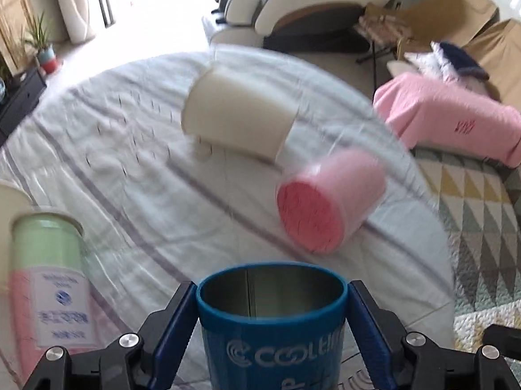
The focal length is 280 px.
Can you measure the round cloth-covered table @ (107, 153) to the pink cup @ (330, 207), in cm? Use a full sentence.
The round cloth-covered table @ (107, 153) and the pink cup @ (330, 207) sit about 22.3 cm from each other.
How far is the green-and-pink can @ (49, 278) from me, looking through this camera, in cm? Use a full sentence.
The green-and-pink can @ (49, 278) sits 12.8 cm from the camera.
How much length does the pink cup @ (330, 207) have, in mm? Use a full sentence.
At full length, the pink cup @ (330, 207) measures close to 91 mm.
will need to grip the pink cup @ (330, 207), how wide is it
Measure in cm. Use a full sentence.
Edge to edge, the pink cup @ (330, 207) spans 5.5 cm.
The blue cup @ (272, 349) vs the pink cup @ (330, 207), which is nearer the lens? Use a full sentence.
Of the pink cup @ (330, 207) and the blue cup @ (272, 349), the one nearer the lens is the blue cup.
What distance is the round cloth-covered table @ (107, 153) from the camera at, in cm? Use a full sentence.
The round cloth-covered table @ (107, 153) sits 24.1 cm from the camera.
